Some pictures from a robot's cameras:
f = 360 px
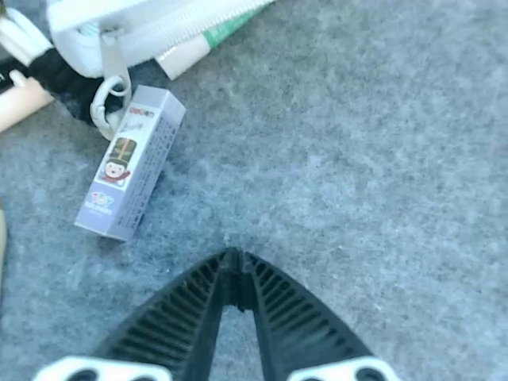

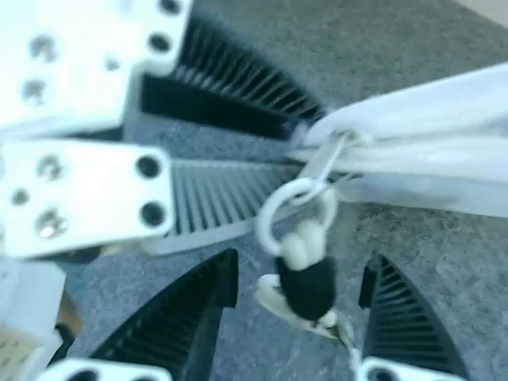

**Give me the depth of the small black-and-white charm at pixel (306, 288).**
9.6 cm

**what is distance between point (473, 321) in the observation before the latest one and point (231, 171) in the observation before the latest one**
10.6 cm

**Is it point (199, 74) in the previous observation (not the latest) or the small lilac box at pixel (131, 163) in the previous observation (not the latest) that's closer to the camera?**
The small lilac box at pixel (131, 163) in the previous observation (not the latest)

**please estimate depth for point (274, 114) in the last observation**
10.0 cm

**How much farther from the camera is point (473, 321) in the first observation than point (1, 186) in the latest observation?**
6.9 cm

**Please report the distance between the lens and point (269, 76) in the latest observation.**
9.8 cm

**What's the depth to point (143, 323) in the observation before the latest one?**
9.0 cm

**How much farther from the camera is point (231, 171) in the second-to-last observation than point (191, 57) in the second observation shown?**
5.8 cm

